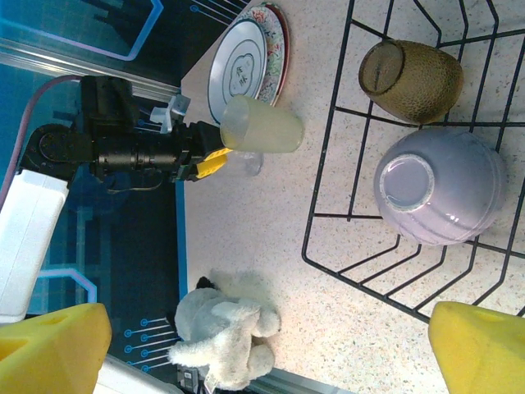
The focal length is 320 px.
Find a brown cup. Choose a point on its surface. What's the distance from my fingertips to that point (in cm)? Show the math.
Where the fingertips would meet: pixel (268, 319), depth: about 9.3 cm
Brown cup: pixel (414, 78), depth: about 27.5 cm
Forward = object depth - fingertip depth = 27.5 - 9.3 = 18.2 cm
Right of the fingertips: about 12.9 cm
Down from the fingertips: about -14.0 cm
Straight-line distance = sqrt(forward^2 + right^2 + down^2) = sqrt(18.2^2 + 12.9^2 + (-14.0)^2) = 26.3 cm
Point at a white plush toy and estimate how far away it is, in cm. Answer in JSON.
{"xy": [225, 332], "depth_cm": 47.5}
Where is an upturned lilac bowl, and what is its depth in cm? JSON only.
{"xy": [443, 197], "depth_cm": 25.9}
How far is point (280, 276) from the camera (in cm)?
53.8
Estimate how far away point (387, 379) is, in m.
0.377
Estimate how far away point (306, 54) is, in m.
0.514
